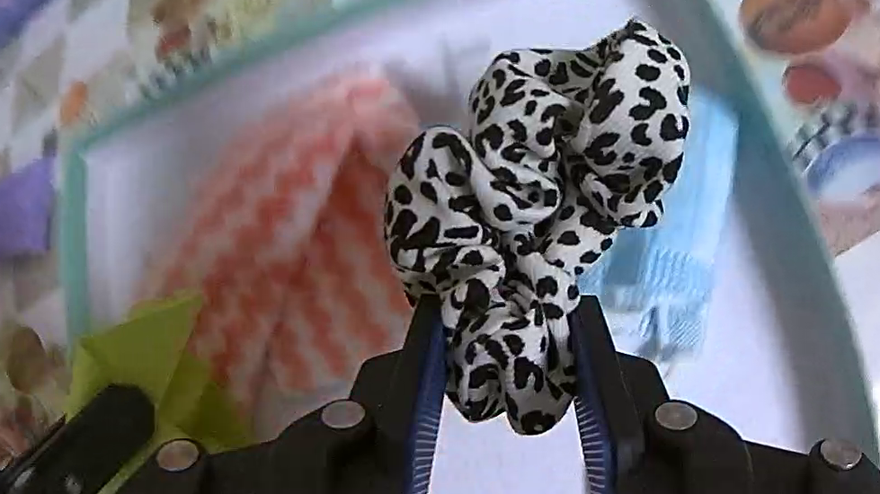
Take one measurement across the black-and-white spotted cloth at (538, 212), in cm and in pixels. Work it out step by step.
Actual span ≈ 4.8 cm
Edge pixels: (407, 150), (610, 246)
Apparent span = √((610 - 407)² + (246 - 150)²) = 225 px
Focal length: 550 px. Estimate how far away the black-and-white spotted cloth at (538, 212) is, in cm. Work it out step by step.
Depth = focal length · actual span / apparent span = 550 · 4.8 / 225 = 11.7 cm
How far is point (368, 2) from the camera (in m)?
0.21
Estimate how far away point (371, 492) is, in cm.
6.7
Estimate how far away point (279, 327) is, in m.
0.19
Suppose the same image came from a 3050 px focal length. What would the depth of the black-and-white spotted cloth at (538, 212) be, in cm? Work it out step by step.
Depth = focal length · actual span / apparent span = 3050 · 4.8 / 225 = 65.1 cm
